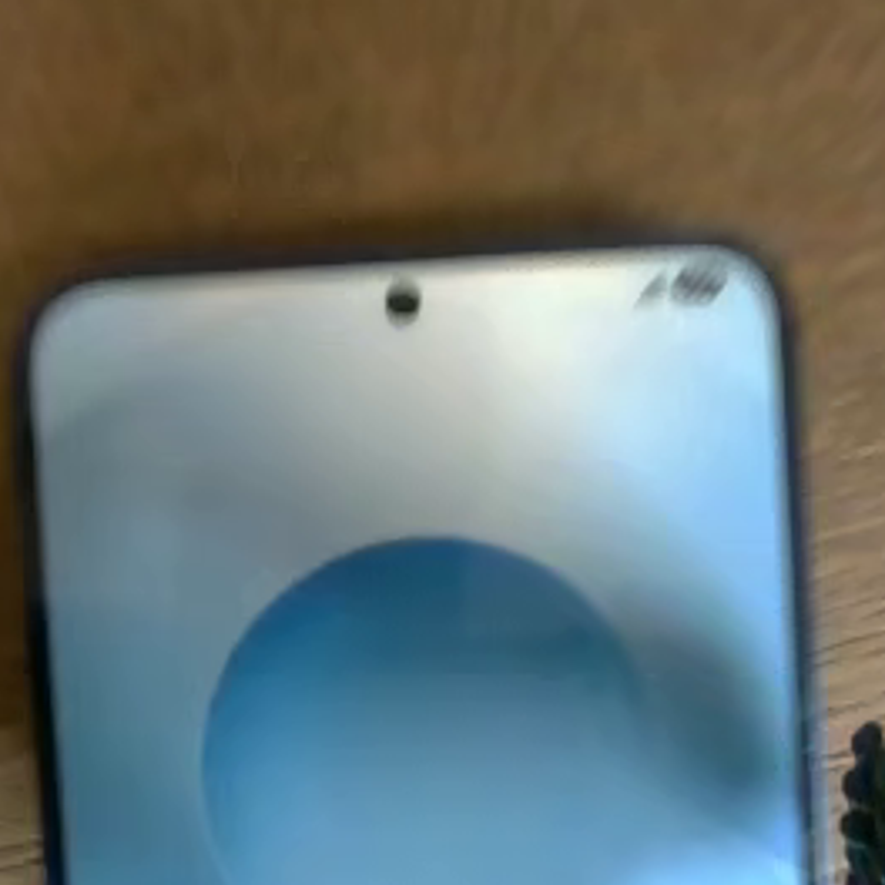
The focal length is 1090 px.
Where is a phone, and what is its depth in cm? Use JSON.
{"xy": [424, 675], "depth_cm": 10.3}
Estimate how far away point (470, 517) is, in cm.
10.2
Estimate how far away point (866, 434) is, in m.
0.113
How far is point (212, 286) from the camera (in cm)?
10.2
